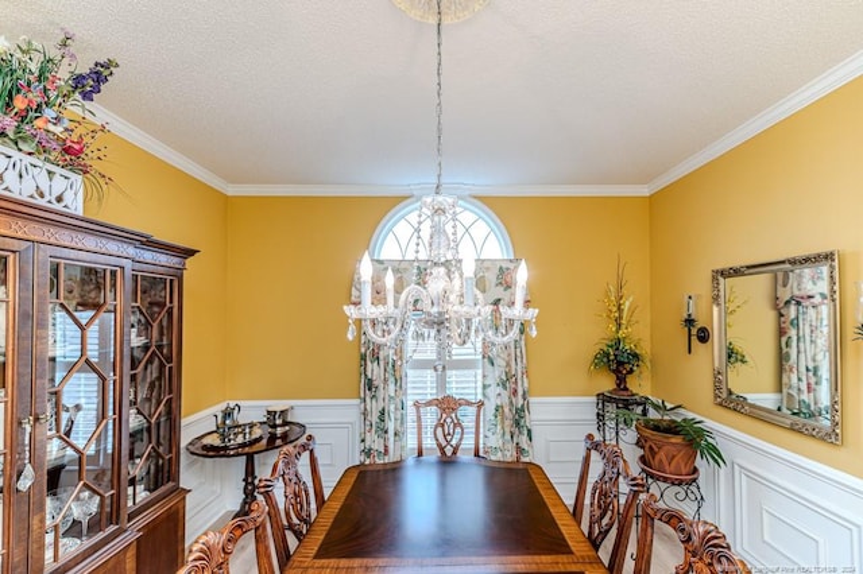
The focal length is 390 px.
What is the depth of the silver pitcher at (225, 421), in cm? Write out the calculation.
Opposite edges: (227, 402), (227, 434)
True size: about 22.9 cm
Apparent size = 434 - 402 = 32 px
Depth = focal length * true size / apparent size = 390 * 22.9 / 32 = 279.1 cm
